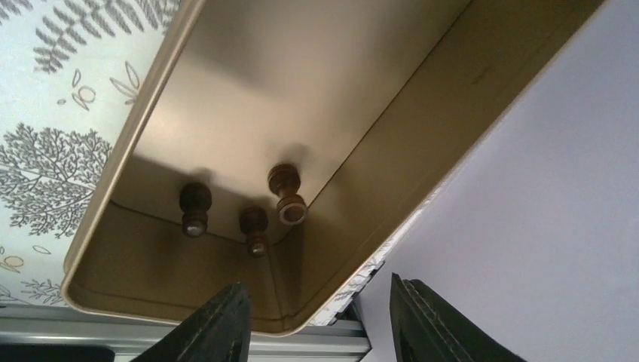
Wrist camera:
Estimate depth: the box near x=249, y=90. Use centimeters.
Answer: Depth: 14.2 cm.
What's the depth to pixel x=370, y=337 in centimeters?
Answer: Approximately 30.1 cm.
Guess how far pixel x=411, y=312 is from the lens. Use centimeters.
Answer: I'd estimate 8.1 cm.
